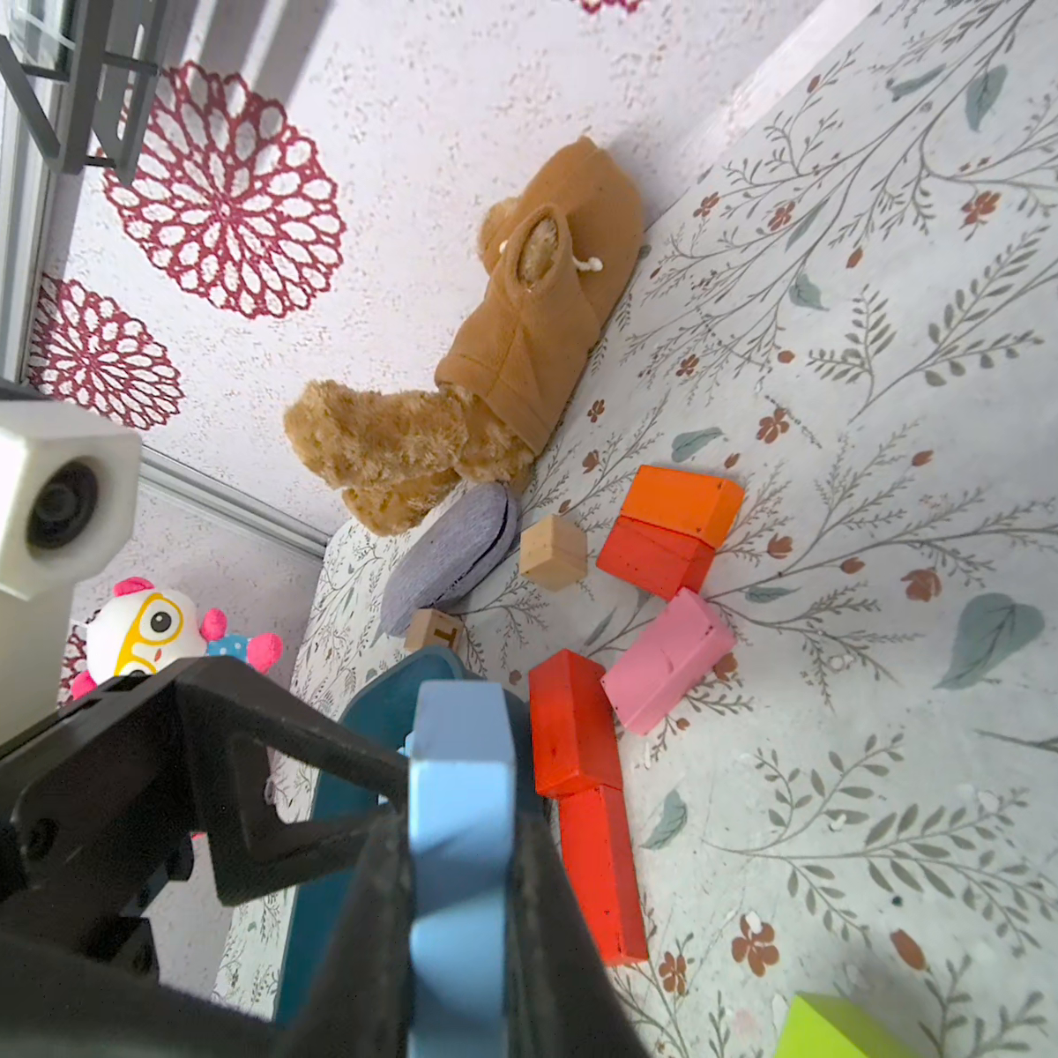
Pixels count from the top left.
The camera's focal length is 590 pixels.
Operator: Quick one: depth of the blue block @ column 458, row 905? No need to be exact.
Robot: 8 centimeters
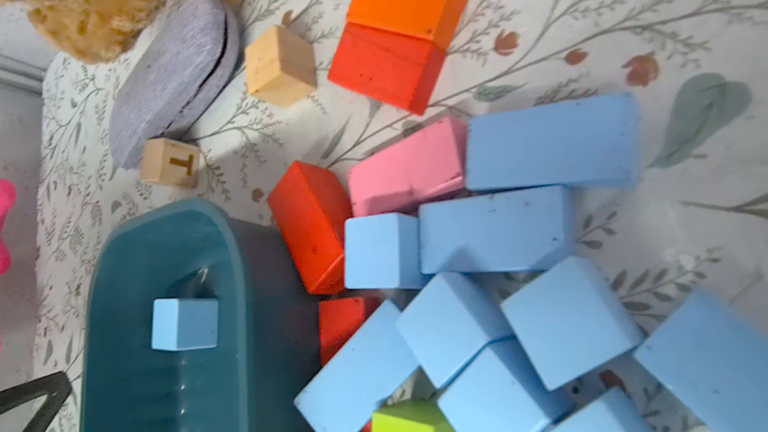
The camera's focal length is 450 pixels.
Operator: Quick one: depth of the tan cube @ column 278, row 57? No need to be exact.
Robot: 25 centimeters
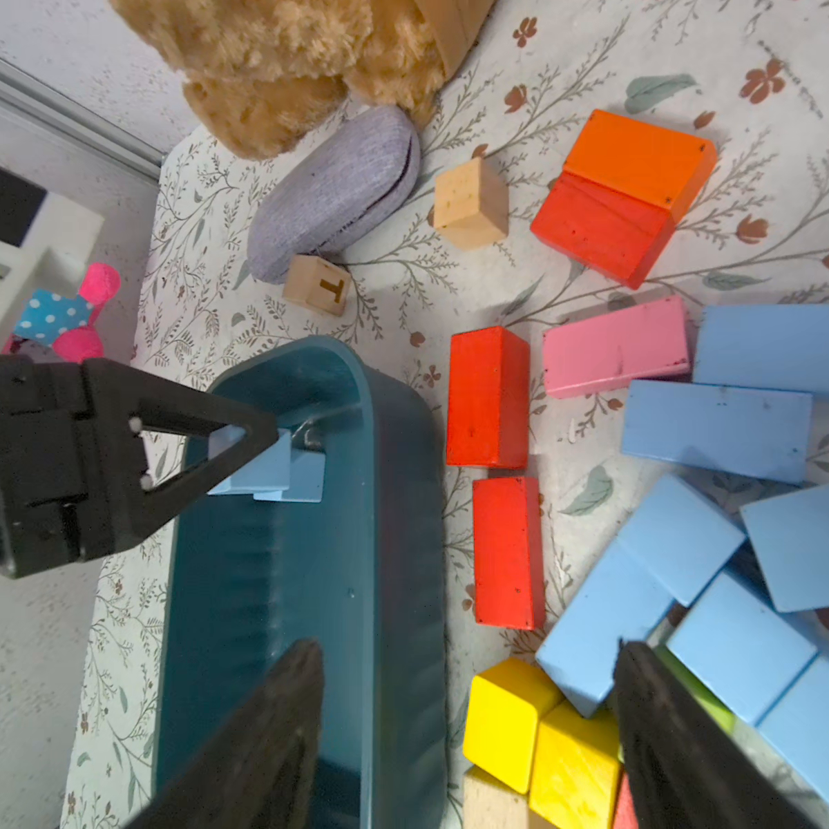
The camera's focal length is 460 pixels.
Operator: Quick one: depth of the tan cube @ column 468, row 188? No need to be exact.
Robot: 24 centimeters
